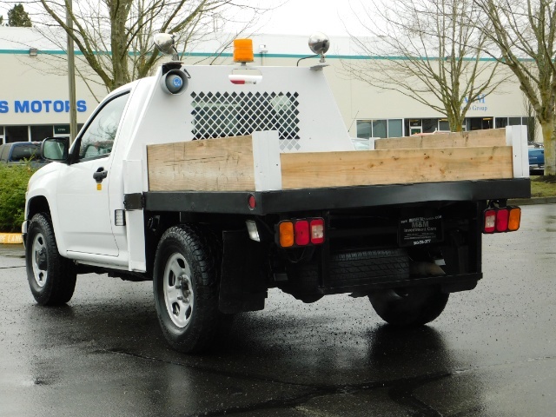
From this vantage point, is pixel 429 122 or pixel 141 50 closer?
pixel 141 50

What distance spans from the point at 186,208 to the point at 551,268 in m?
5.55

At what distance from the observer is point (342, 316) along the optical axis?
7.48 meters

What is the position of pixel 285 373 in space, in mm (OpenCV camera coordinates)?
(47, 1055, 5551)

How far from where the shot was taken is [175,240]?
6.05 m

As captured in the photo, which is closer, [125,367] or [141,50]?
[125,367]

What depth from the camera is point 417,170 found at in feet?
18.4

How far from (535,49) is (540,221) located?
14.1 meters

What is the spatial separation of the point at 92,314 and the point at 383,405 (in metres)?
3.95

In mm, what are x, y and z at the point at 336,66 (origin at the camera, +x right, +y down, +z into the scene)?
(2873, -6958, 42656)

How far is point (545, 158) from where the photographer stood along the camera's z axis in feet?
84.0

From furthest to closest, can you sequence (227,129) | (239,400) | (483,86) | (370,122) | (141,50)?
(370,122) > (483,86) > (141,50) > (227,129) > (239,400)

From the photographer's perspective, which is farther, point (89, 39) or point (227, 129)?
point (89, 39)

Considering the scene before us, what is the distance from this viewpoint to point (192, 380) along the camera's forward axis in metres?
5.46

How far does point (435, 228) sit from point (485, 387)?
4.10 ft

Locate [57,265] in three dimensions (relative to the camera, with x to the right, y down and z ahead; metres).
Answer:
(-2.08, 0.54, 8.22)

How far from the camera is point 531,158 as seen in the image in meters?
36.5

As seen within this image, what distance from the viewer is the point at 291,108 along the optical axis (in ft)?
24.8

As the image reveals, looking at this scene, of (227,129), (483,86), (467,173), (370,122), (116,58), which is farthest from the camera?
(370,122)

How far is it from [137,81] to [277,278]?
8.20 feet

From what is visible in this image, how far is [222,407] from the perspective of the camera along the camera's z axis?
480 centimetres

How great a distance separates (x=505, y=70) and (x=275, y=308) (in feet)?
117

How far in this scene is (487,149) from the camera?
5879 mm
